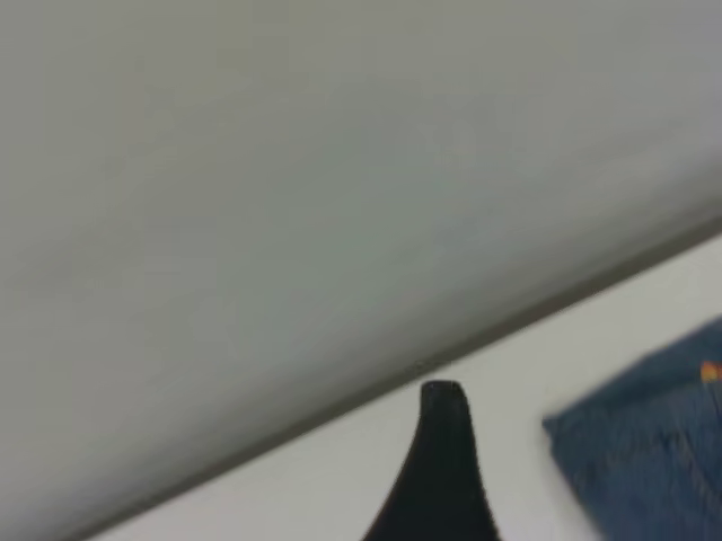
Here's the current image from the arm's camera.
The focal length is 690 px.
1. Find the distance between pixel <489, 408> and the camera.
70.0 centimetres
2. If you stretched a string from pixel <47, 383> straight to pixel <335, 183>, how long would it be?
30.5 centimetres
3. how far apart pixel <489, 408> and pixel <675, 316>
21.3 centimetres
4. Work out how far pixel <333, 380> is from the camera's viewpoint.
76.1 centimetres
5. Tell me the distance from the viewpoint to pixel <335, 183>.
54.7 centimetres
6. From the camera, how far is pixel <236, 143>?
47.6 centimetres
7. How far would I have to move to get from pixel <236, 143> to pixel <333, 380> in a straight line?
35.5 centimetres
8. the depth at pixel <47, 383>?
60.0 centimetres
